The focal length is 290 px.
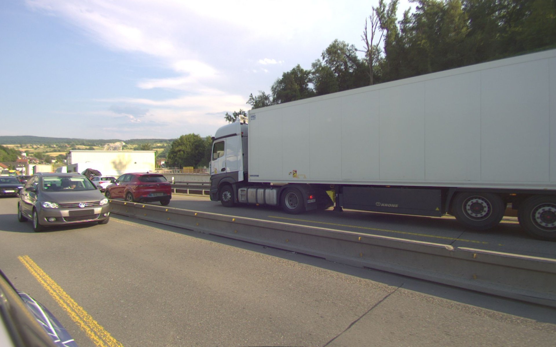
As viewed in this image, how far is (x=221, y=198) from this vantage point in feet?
42.9

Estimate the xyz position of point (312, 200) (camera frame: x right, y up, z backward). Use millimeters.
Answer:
(1368, -977, -10202)

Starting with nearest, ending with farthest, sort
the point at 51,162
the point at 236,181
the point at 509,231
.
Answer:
the point at 509,231 < the point at 236,181 < the point at 51,162

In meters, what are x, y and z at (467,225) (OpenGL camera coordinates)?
(4.95, -1.32, -7.37)

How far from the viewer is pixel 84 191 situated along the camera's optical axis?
9.09m

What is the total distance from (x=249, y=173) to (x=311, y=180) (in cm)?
289

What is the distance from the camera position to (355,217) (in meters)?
9.01

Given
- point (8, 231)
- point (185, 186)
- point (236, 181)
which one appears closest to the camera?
point (8, 231)

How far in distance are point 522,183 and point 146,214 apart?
10096mm

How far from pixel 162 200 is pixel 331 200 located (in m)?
7.31

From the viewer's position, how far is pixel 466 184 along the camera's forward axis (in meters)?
7.01

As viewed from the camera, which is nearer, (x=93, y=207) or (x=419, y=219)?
(x=419, y=219)

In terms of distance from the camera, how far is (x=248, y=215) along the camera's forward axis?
10.3m

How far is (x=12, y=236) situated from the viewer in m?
7.08

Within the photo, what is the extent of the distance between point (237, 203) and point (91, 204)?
5.37 m

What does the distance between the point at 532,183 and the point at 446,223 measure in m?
2.18

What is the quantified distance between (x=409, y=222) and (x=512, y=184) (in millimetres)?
2601

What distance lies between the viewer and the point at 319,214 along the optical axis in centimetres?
1024

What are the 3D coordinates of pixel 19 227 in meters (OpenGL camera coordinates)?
(-7.42, -1.55, -8.43)

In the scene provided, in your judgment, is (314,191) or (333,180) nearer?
(333,180)

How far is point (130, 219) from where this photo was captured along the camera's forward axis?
957 centimetres

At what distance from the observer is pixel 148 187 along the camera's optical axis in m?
12.3
